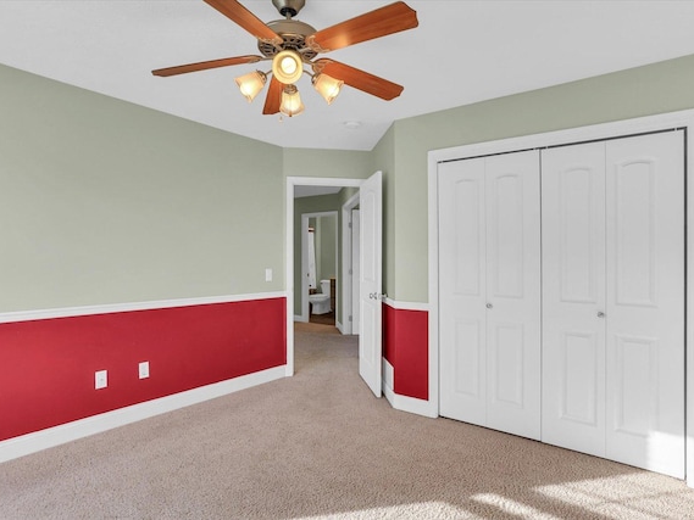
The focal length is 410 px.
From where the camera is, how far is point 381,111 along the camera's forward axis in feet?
10.4

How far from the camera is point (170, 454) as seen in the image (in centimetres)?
260

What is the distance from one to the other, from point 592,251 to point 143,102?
3.36 m

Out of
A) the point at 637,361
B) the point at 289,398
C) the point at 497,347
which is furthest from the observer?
the point at 289,398

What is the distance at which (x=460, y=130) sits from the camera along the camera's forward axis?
309 cm

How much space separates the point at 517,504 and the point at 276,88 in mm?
2429

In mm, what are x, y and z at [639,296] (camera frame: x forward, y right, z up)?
(2454, 1769, -222)

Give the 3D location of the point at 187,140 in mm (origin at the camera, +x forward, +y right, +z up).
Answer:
(3461, -1359, 1016)

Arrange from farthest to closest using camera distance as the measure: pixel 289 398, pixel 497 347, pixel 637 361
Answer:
pixel 289 398
pixel 497 347
pixel 637 361

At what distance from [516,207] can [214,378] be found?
2896 millimetres

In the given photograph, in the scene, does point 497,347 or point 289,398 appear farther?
point 289,398

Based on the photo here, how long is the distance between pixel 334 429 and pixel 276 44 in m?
2.52

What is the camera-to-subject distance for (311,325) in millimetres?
7345

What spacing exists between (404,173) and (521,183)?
911mm

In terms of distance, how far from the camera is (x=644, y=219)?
242 cm

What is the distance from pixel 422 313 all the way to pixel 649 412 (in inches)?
60.6

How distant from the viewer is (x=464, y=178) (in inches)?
121

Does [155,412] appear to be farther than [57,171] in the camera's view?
Yes

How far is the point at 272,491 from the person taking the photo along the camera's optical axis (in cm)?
221

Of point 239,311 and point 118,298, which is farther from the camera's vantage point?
point 239,311

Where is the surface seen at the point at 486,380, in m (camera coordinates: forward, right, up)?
(3.01, 1.03, -0.90)

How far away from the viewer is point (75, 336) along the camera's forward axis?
2811 millimetres

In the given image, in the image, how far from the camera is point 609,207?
2527 mm
